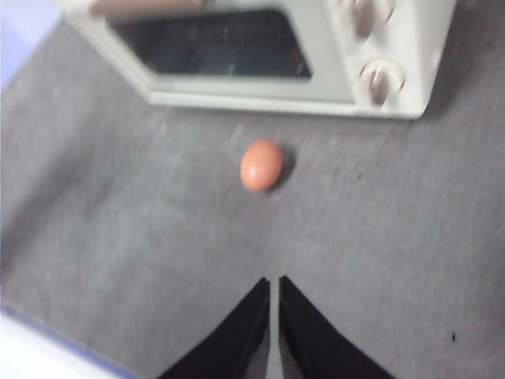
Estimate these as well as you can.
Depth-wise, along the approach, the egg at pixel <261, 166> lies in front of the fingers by 26.3 cm.
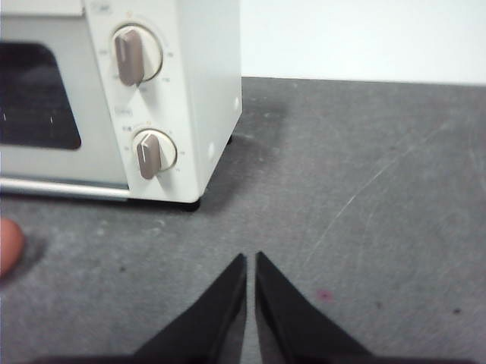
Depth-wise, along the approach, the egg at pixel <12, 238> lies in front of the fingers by 12.8 cm.
